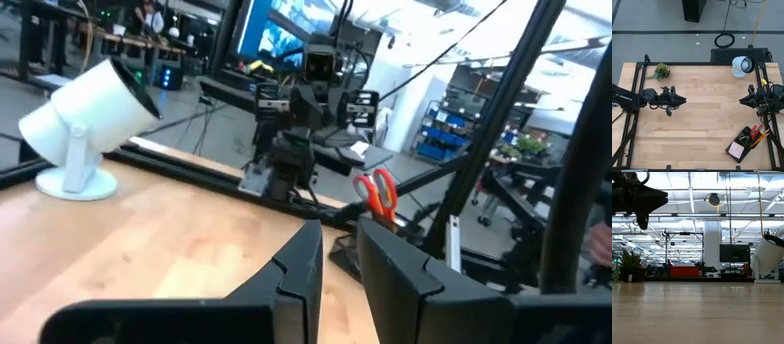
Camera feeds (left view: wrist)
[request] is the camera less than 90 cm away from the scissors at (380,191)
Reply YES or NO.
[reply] YES
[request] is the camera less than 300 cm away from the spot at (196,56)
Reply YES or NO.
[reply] NO
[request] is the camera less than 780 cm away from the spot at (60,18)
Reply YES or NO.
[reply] YES
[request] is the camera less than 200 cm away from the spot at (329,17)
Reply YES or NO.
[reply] YES
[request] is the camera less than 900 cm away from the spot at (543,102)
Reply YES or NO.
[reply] YES
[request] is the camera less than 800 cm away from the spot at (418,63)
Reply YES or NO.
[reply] YES
